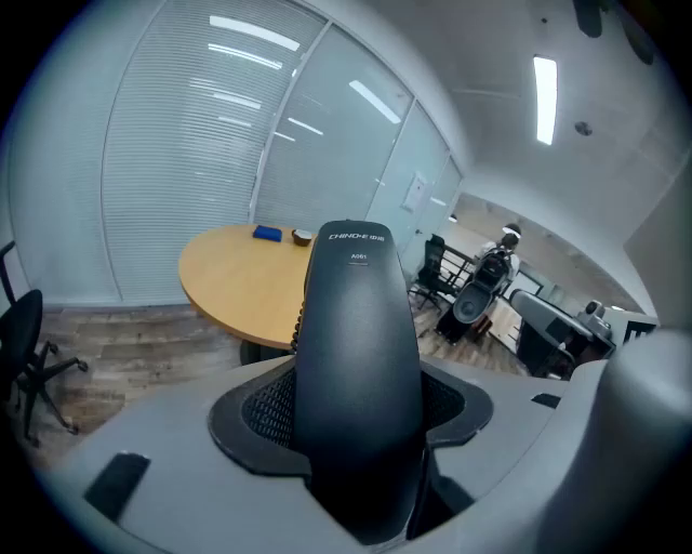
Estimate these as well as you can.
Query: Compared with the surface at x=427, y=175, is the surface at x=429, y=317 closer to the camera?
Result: No.
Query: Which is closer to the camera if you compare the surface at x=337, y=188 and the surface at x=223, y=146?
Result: The surface at x=223, y=146.
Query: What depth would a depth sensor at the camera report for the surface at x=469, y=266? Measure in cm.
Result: 268 centimetres.
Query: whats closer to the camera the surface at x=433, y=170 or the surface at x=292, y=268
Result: The surface at x=292, y=268.
